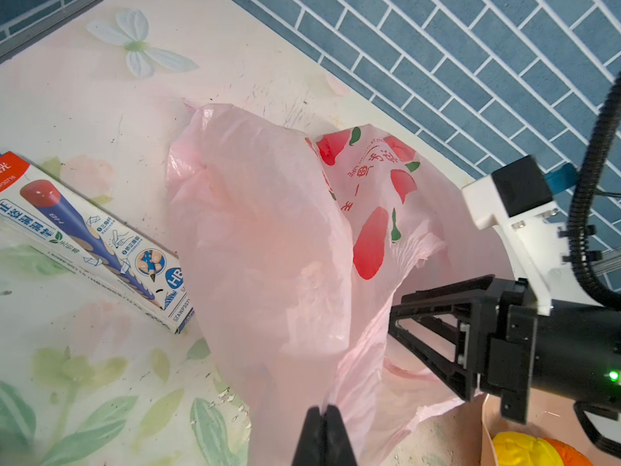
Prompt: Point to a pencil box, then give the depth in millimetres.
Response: 61,230, 240mm

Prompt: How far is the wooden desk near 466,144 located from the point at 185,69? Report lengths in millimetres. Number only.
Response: Wooden desk not visible.

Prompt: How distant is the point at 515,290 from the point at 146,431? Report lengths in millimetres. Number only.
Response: 265

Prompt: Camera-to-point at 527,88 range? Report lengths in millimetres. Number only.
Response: 531

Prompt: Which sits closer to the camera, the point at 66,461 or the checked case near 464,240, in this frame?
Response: No checked case in this image.

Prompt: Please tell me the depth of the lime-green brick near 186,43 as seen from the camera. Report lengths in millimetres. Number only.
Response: No lime-green brick visible.

